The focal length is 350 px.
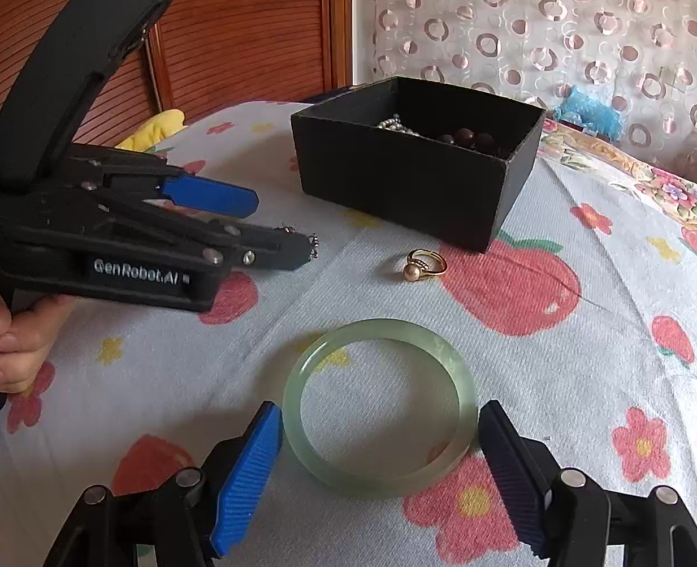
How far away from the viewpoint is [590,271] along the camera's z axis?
0.540 ft

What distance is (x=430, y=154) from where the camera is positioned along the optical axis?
155 mm

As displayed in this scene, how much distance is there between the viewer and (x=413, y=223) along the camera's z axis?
7.47 inches

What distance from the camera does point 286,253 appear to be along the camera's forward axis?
15.6 cm

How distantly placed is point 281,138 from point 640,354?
0.33 m

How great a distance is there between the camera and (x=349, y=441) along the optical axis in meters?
0.11

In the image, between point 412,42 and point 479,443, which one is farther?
point 412,42

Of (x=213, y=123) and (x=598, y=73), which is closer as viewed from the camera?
(x=213, y=123)

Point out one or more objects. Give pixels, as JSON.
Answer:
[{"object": "jade bangle", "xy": [380, 406]}]

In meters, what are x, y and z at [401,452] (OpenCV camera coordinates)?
(0.018, 0.058, 0.109)

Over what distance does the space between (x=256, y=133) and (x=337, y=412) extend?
304 mm

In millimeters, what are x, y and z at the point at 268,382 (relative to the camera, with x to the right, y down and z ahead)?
(-33, 39, 133)

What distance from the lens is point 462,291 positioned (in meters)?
0.16

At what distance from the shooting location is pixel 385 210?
0.20 metres

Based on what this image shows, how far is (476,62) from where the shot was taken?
1629 mm

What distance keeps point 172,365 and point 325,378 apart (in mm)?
73

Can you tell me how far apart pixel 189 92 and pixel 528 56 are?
1700mm

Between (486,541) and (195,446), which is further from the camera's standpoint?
(195,446)
